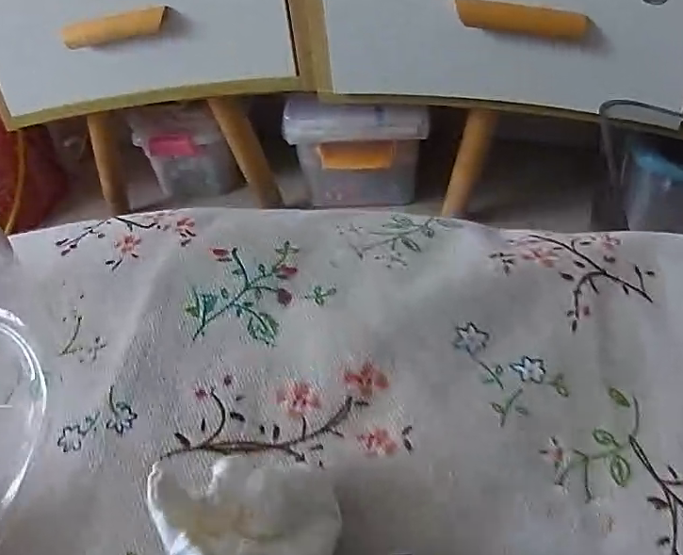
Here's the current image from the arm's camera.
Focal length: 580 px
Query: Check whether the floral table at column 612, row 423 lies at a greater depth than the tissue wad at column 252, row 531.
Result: yes
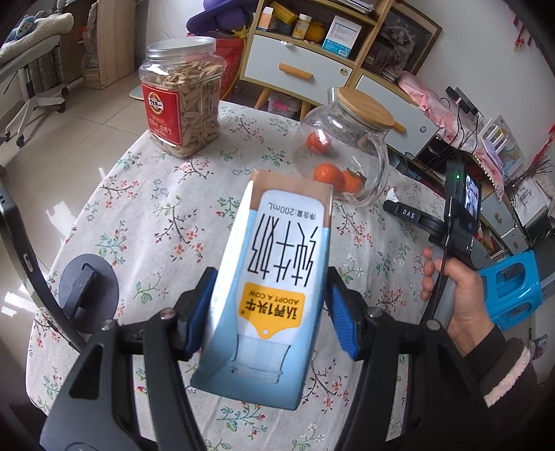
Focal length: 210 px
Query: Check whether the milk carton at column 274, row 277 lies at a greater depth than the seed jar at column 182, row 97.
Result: no
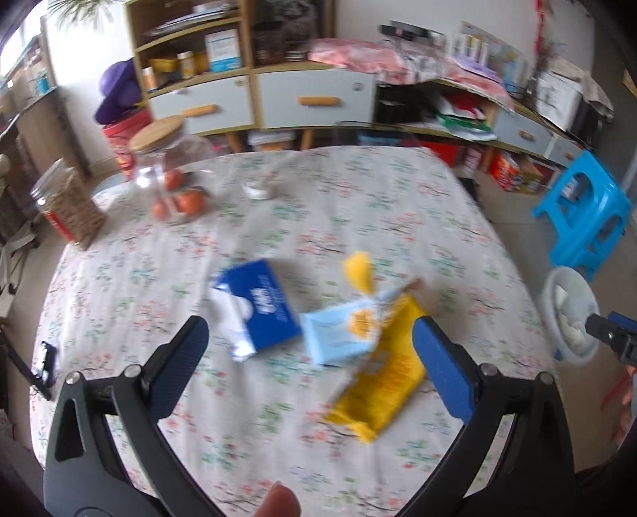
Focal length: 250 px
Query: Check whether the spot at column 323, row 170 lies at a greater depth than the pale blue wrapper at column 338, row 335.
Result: yes
